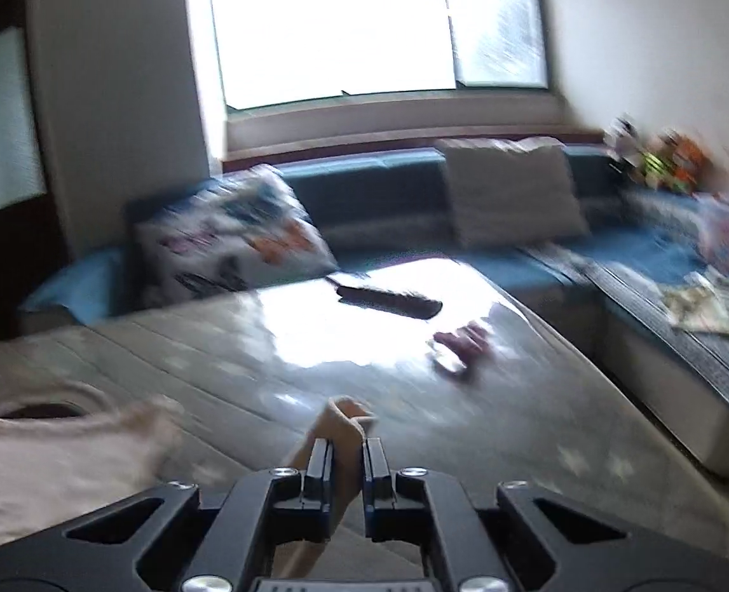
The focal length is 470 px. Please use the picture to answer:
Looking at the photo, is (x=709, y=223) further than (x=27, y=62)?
No

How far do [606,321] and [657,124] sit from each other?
120.6 cm

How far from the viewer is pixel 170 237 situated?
165.3cm

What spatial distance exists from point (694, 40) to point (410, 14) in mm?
1666

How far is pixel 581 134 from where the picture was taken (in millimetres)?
2386

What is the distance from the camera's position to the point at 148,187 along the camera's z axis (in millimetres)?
1969

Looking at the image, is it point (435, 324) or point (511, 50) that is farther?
point (511, 50)

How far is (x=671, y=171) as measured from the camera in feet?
5.882

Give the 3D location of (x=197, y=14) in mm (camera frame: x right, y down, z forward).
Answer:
(-786, -1398, 1919)

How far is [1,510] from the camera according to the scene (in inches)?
11.35

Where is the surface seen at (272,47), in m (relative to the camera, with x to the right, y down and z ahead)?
(-0.526, -1.489, 2.507)

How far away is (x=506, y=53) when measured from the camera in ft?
8.773

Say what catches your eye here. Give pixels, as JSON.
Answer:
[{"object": "cream sleeve", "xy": [341, 417]}]

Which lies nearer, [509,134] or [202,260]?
[202,260]

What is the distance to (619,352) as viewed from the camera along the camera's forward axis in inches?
54.96

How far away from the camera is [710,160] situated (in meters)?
1.604

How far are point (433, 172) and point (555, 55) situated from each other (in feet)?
4.963

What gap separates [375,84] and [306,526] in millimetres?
2904
